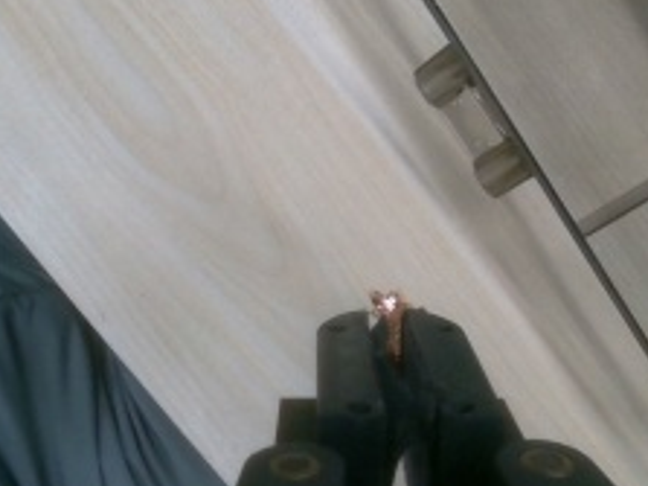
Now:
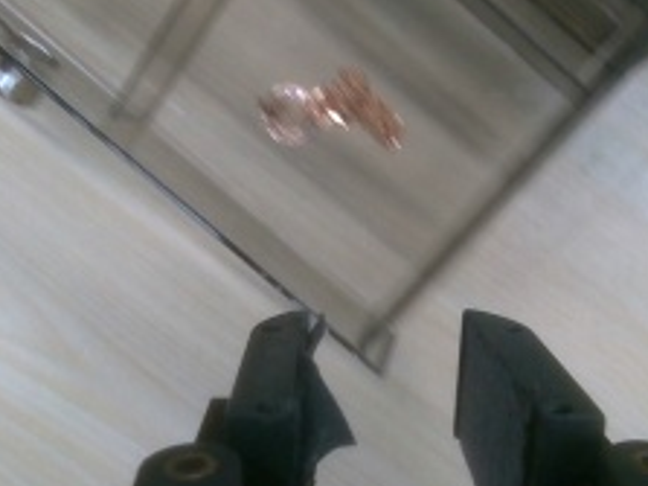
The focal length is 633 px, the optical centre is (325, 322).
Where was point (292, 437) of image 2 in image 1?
on the gripper
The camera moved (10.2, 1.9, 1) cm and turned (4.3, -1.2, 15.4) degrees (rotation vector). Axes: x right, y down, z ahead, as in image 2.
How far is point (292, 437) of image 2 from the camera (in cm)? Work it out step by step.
In image 1: it moves with the camera, so can't triangulate
Depth by eye: about 7.5 cm
